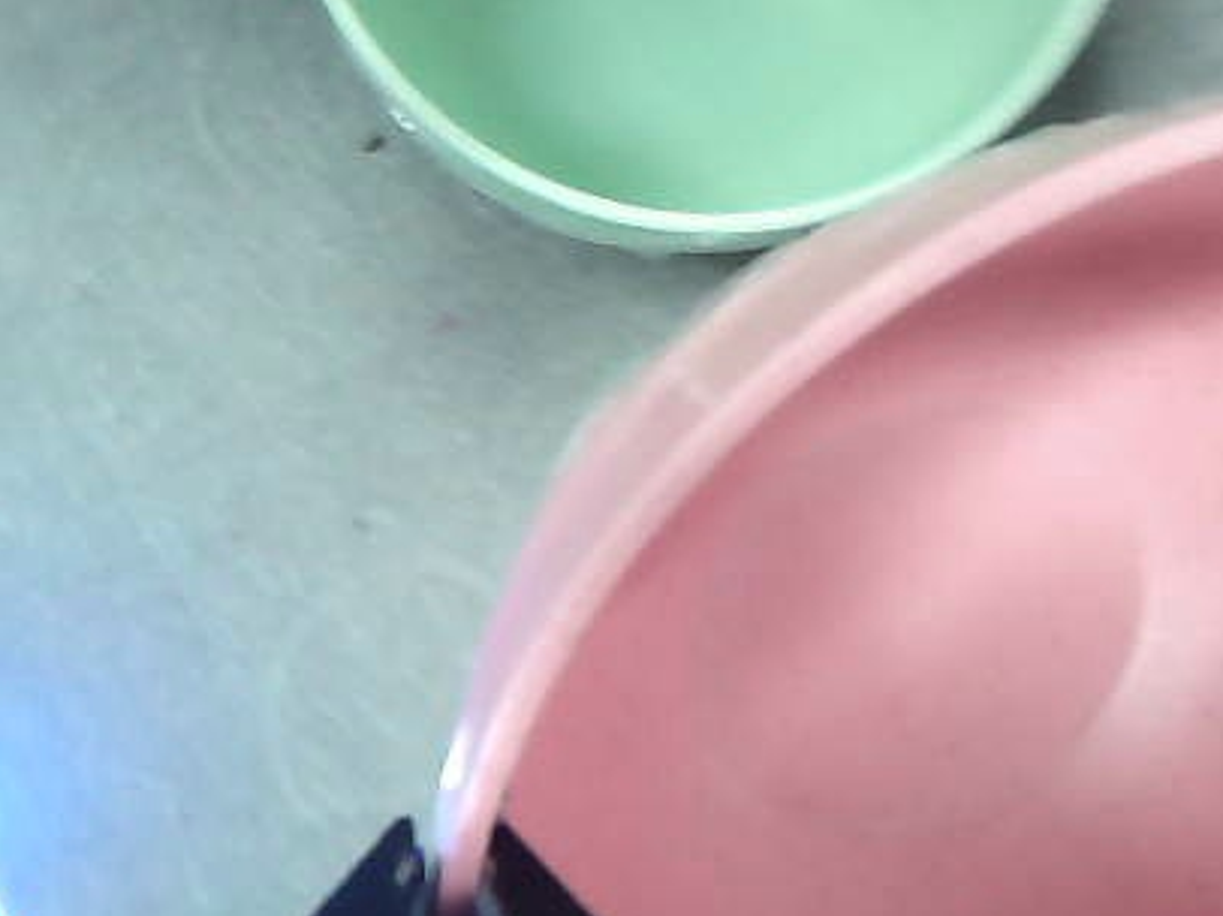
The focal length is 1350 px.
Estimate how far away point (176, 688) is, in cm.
28.8
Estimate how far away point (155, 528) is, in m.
0.289
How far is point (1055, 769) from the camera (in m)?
0.177
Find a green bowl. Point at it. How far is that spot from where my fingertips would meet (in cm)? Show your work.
Where the fingertips would meet: at (447, 854), depth ≈ 13.4 cm
Green bowl: at (661, 61), depth ≈ 29.5 cm
Forward = object depth - fingertip depth = 29.5 - 13.4 = 16.1 cm
Right of the fingertips ≈ 4.6 cm
Down from the fingertips ≈ -14.1 cm
Total distance = √(forward² + right² + down²) = √(16.1² + 4.6² + (-14.1)²) = 21.9 cm
